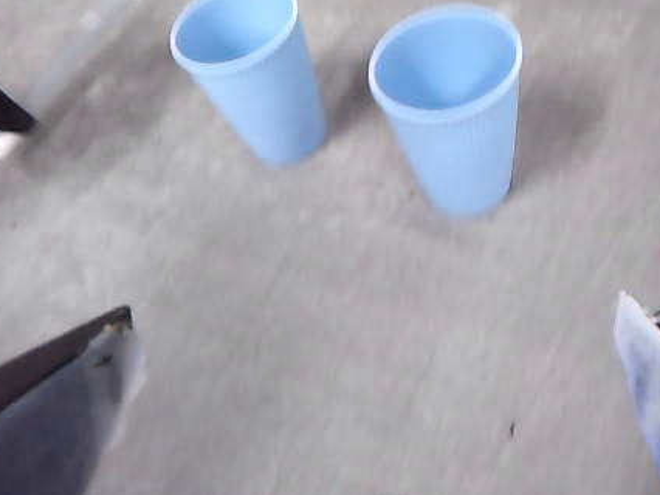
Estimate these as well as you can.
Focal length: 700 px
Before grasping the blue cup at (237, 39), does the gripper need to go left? Yes
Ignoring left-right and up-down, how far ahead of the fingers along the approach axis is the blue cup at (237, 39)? 35.6 cm
